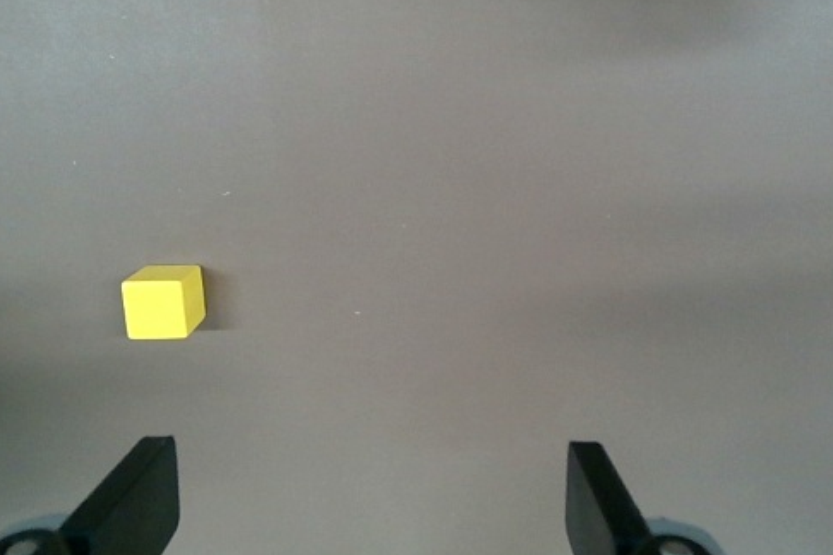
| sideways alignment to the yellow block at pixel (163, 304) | left 7.6 in |
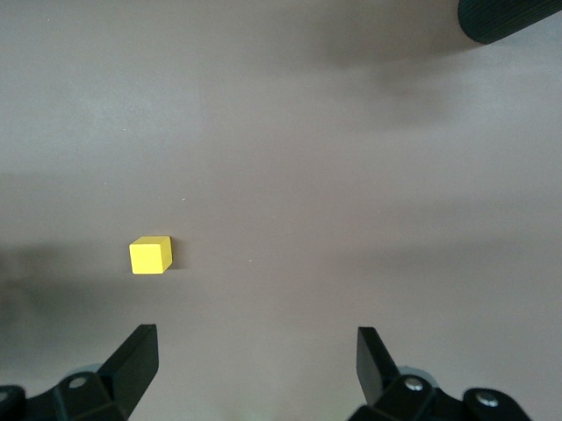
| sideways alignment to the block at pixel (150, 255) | left 7.6 in |
